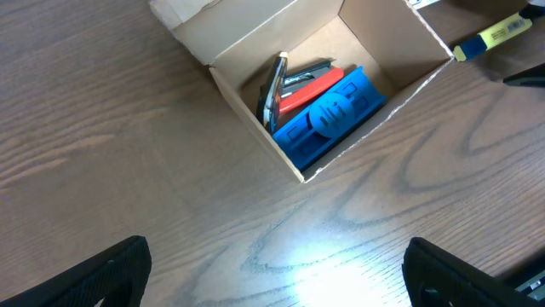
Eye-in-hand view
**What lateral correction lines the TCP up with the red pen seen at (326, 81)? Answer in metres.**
0.062 metres to the right

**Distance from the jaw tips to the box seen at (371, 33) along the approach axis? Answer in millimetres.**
293 millimetres

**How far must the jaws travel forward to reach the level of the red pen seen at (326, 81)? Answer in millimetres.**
266 millimetres

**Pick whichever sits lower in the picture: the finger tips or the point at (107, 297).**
the point at (107, 297)

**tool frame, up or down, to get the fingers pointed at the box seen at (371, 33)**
up

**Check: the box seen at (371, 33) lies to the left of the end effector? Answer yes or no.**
no

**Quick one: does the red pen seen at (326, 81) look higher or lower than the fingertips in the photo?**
higher

